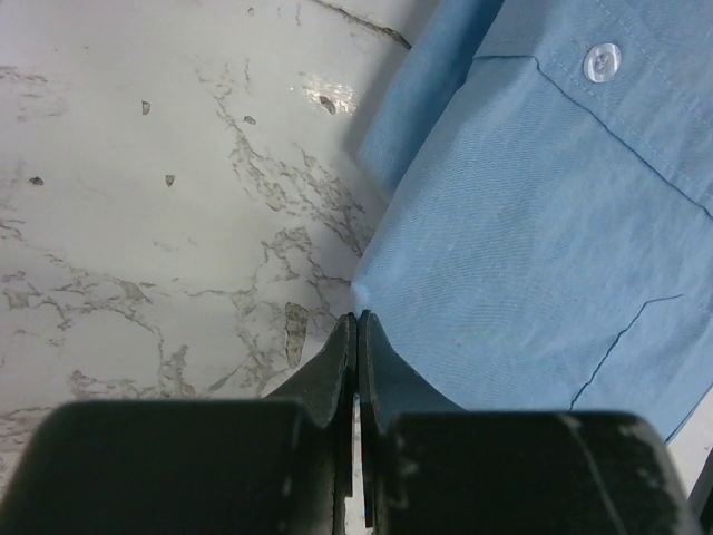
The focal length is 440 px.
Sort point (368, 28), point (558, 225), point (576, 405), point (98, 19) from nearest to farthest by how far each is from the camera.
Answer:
point (98, 19) < point (368, 28) < point (558, 225) < point (576, 405)

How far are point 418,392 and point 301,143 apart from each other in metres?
0.104

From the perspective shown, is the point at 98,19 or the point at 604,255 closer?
the point at 98,19

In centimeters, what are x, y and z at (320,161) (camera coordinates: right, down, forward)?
(-1.5, -3.9, 15.7)

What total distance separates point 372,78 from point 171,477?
152 millimetres

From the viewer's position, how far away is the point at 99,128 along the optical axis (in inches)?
5.22

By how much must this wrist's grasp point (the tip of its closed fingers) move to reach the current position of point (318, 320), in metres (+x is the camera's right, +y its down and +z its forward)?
(-0.016, 0.001, 0.022)

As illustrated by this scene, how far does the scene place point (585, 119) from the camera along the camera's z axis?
173 mm

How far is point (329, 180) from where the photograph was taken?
6.29 inches

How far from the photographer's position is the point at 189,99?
13.9cm

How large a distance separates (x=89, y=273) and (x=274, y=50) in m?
0.095

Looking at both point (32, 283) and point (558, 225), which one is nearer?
point (32, 283)

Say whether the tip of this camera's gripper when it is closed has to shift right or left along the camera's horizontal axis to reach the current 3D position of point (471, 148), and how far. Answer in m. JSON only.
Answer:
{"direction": "right", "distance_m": 0.039}

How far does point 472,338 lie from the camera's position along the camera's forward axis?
0.582 feet

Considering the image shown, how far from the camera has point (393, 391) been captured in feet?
0.269

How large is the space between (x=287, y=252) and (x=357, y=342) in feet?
0.193

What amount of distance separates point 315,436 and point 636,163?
0.204 m

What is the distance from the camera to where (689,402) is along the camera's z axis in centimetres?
26.0

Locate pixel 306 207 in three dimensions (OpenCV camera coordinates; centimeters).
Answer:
(-2.0, -2.2, 16.0)

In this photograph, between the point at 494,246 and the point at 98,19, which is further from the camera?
the point at 494,246

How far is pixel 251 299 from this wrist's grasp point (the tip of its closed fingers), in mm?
42

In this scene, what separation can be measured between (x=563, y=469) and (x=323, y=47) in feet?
0.495

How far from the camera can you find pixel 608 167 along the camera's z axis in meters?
0.184

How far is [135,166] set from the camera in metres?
0.138

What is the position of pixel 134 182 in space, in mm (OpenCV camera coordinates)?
(-73, -28, 139)

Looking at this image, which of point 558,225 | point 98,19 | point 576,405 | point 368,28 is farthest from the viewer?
point 576,405

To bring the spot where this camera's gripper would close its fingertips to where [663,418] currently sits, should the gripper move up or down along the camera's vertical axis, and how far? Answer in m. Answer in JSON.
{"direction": "down", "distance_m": 0.069}
